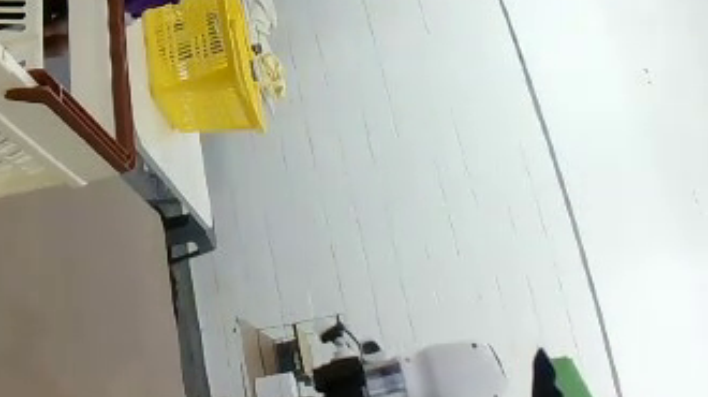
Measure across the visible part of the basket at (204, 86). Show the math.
Actual size ≈ 20.8 cm
Opposite edges: (152, 74), (251, 54)
Apparent size = √((251 − 152)² + (74 − 54)²) = 101 px
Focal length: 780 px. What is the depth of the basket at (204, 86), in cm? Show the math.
Distance = focal length × actual size / apparent size = 780 × 20.8 / 101 = 160.6 cm
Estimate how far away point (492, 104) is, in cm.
433.8
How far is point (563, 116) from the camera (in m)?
4.214
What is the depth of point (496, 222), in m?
4.182
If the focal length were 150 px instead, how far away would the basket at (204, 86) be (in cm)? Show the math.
Distance = focal length × actual size / apparent size = 150 × 20.8 / 101 = 30.9 cm
